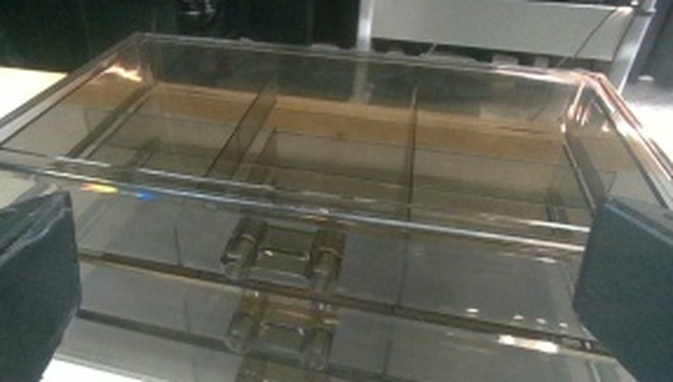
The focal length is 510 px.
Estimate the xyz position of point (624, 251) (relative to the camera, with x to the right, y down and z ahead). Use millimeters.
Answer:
(45, 9, 86)

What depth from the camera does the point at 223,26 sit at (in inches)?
76.35

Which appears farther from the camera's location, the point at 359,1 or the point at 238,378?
the point at 359,1

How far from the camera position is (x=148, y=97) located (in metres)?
0.261

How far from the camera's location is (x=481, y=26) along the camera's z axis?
161.7 centimetres

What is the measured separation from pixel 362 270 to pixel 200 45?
0.518 feet

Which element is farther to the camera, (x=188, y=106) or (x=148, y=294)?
(x=188, y=106)

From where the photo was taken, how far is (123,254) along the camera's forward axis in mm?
167

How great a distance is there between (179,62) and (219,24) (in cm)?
178.5

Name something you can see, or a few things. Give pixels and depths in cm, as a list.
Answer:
- handles [322, 336]: 16.8 cm

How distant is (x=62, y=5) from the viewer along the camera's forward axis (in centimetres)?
126.6

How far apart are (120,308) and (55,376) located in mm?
57

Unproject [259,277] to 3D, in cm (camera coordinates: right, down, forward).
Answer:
(-2.5, 2.8, 16.3)

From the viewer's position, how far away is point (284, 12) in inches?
67.45

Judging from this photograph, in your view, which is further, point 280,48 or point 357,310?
point 280,48

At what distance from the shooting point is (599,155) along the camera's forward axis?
21.3 cm

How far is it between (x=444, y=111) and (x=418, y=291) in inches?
4.73

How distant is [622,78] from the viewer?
5.181ft
